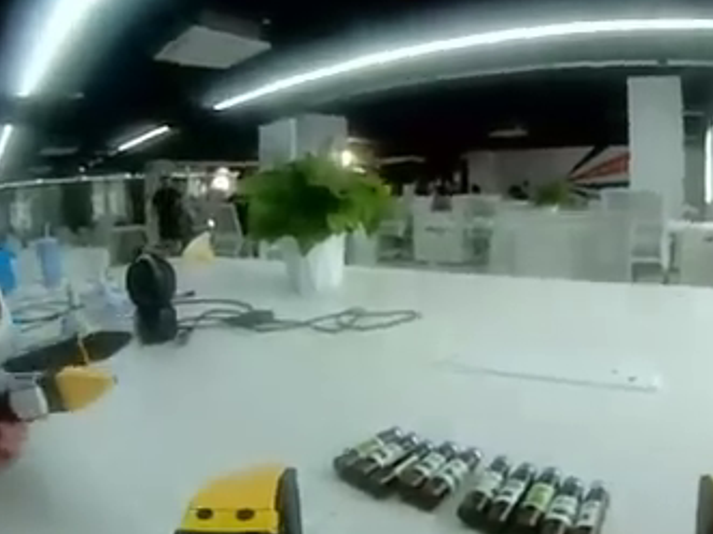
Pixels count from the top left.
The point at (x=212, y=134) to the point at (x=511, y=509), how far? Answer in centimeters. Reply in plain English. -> I'd say 600 cm.
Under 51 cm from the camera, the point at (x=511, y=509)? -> yep
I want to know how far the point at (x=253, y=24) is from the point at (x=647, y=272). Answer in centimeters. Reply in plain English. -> I'd say 376 cm.
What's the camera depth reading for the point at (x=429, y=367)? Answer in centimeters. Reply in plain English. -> Estimated at 55 cm.
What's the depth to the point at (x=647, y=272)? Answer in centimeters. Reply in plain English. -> It's about 260 cm away.
